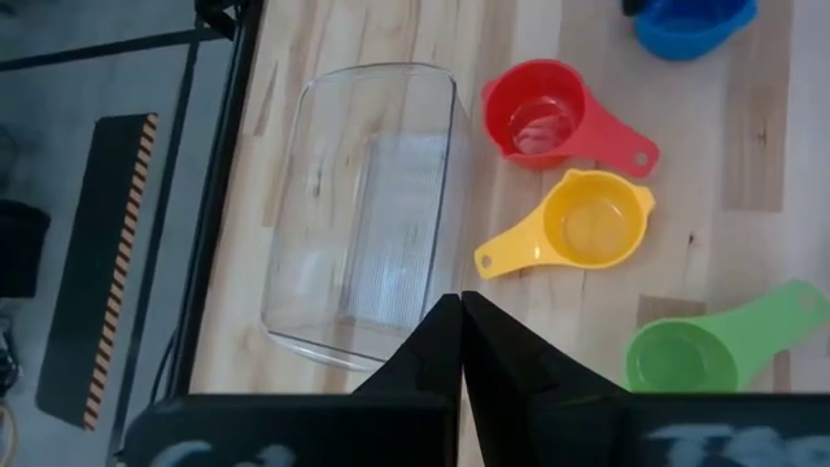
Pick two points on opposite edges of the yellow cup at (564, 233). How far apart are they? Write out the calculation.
Physical size: about 6.7 cm
Edges: (560, 181), (567, 265)
Apparent size = sqrt((567 - 560)^2 + (265 - 181)^2) = 84 px
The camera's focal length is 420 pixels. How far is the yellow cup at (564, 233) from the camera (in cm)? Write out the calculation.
Distance = focal length * physical size / apparent size = 420 * 6.7 / 84 = 33.5 cm
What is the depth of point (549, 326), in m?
0.366
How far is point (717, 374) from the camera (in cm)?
29.5
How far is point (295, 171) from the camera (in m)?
0.509
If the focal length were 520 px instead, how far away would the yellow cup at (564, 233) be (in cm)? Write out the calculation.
Distance = focal length * physical size / apparent size = 520 * 6.7 / 84 = 41.5 cm
